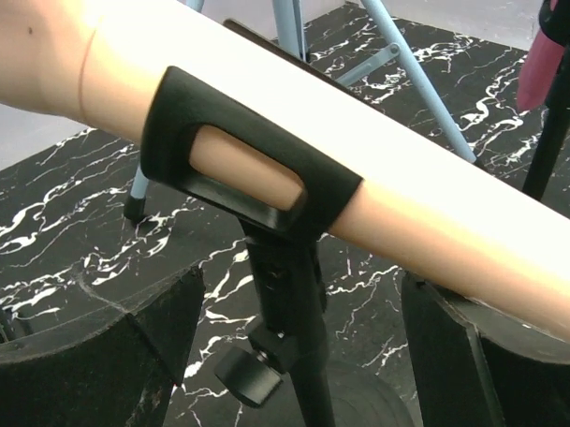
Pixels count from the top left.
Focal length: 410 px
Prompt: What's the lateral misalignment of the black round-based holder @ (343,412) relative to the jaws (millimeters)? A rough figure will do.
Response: right 23 mm

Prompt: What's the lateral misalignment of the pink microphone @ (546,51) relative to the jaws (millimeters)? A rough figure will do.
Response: right 163 mm

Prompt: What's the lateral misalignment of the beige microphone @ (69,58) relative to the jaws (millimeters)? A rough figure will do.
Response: left 50 mm

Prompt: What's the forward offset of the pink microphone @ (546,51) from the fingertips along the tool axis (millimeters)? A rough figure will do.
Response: 181 mm

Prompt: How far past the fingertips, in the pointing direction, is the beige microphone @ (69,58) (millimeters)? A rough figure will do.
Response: 9 mm

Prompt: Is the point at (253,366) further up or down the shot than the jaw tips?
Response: down

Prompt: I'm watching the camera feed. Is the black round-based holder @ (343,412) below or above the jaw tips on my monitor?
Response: below

